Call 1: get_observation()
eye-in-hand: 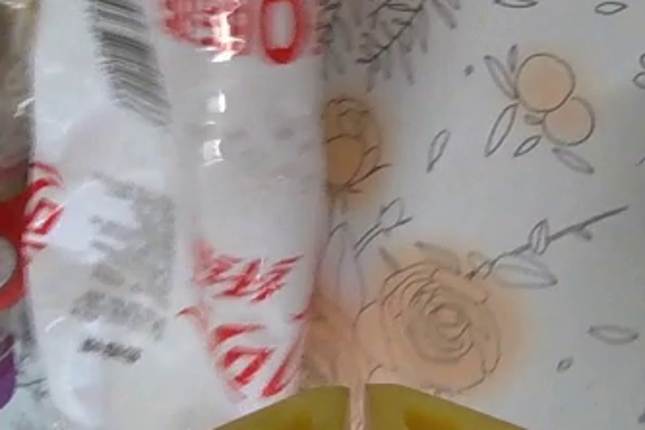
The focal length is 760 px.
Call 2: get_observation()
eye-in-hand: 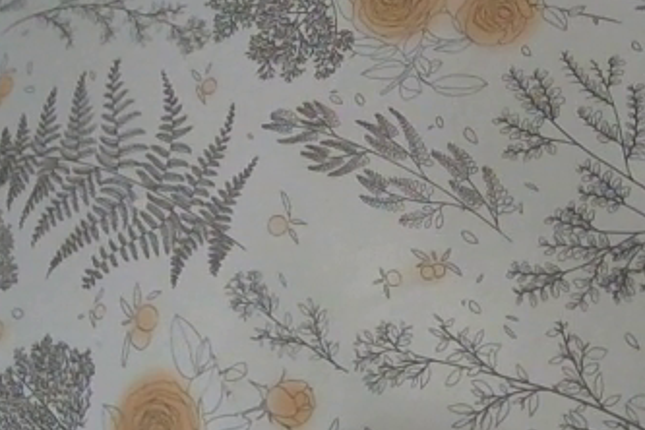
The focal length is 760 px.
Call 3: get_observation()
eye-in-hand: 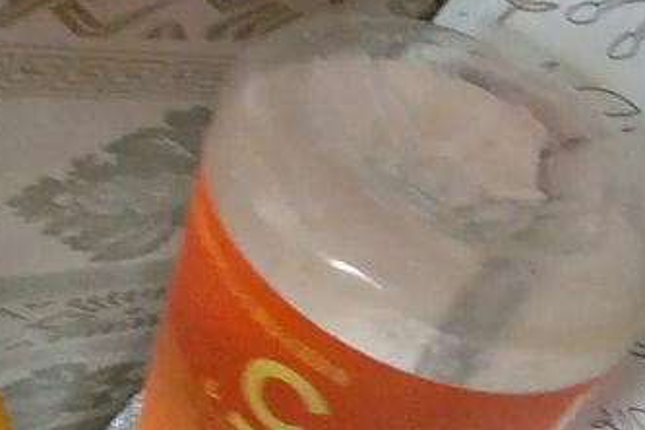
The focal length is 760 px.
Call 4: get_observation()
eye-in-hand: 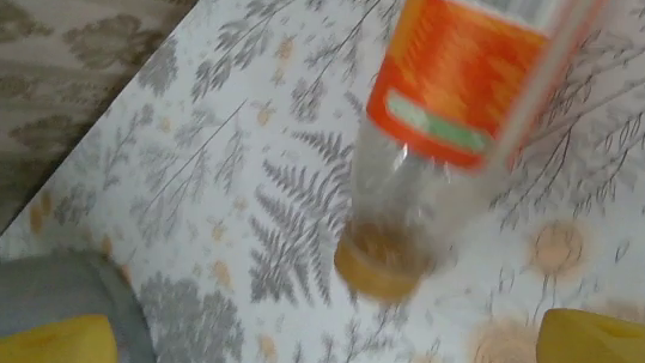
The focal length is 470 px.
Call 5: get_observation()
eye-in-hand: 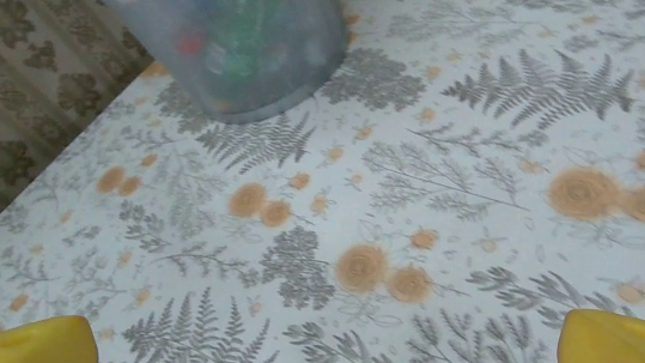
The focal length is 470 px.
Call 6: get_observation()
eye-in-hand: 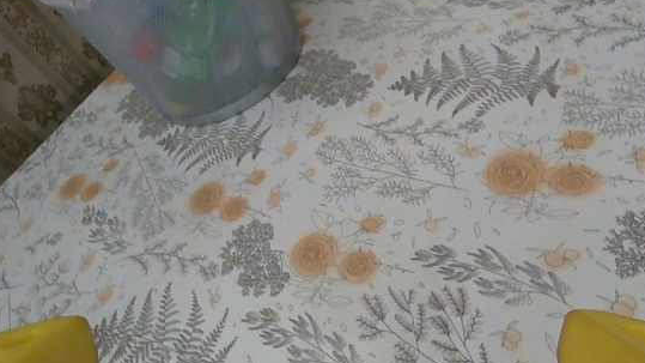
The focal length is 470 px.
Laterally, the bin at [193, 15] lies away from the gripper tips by 12cm left.
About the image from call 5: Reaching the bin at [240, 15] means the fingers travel 7cm left, 1cm up and 38cm forward.
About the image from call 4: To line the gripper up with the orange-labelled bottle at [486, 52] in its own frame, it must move 4cm up.
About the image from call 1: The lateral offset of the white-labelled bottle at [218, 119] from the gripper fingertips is 2cm left.
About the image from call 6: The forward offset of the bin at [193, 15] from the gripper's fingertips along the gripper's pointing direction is 39cm.
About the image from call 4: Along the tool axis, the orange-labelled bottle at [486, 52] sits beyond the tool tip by 7cm.
